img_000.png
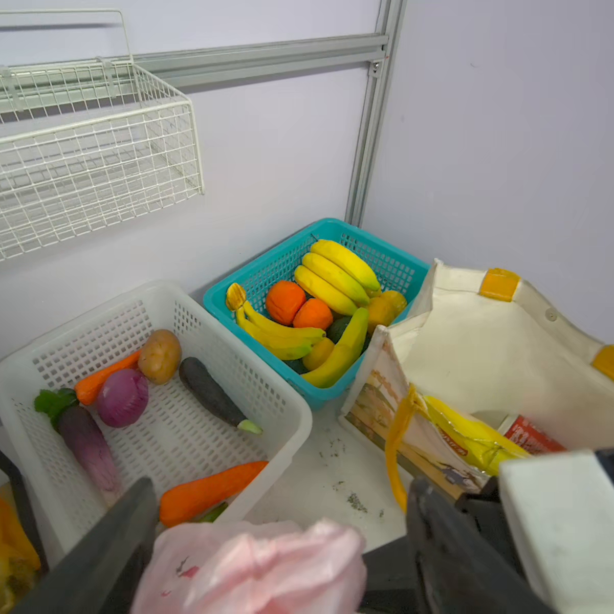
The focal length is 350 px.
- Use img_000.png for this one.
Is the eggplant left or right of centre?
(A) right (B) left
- (B) left
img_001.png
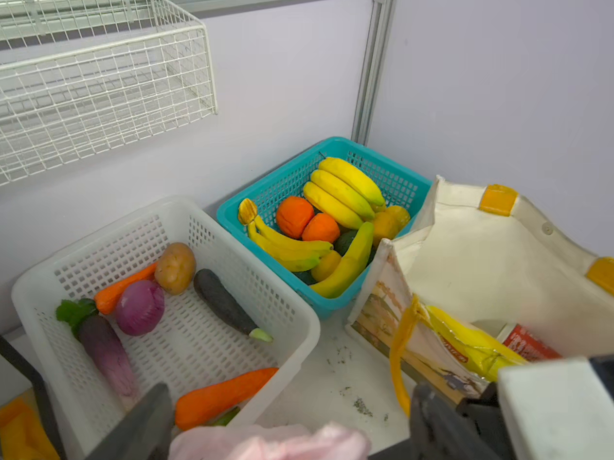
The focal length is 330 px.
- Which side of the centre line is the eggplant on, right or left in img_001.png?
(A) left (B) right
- (A) left
